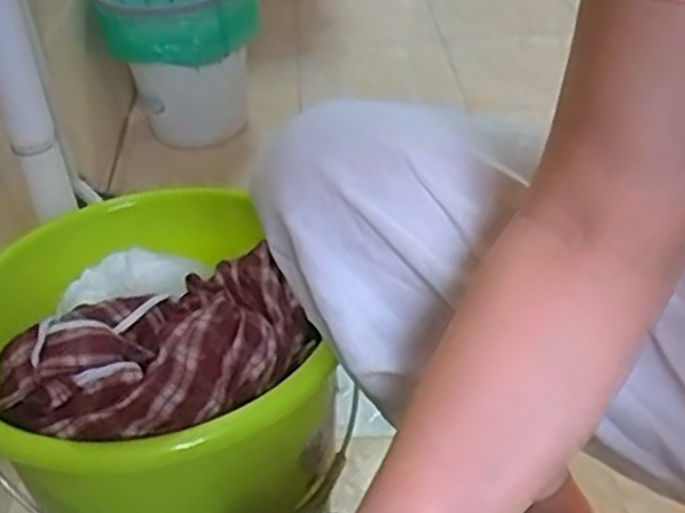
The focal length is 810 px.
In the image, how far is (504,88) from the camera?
5.184ft

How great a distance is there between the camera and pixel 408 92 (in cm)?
152.3

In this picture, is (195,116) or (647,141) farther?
(195,116)

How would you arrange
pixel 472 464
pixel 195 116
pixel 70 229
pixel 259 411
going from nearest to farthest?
1. pixel 472 464
2. pixel 259 411
3. pixel 70 229
4. pixel 195 116

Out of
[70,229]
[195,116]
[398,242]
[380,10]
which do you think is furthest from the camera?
[380,10]

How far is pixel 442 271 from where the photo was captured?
436mm

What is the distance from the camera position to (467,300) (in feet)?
1.25

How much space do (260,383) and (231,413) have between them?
0.147 ft

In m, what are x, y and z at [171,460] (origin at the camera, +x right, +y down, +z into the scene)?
(-0.108, 0.128, 0.512)

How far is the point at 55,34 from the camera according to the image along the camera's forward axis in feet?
3.75

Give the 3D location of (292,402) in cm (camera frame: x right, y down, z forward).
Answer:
(-3.3, 9.7, 54.4)

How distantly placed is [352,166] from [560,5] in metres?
1.62

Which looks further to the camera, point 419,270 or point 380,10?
point 380,10

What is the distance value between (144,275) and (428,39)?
3.781 ft

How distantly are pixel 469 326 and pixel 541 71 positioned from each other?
135.3 cm

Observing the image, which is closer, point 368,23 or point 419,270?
point 419,270

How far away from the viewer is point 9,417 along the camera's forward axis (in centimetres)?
53.1

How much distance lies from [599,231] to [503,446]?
10.1 centimetres

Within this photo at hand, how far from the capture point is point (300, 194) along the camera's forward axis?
1.493 ft

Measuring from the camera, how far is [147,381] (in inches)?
19.76

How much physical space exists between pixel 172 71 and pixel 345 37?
56.4 centimetres

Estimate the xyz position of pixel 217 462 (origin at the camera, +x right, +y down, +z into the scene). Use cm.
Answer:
(-8.1, 13.3, 52.8)

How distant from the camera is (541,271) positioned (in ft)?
1.19
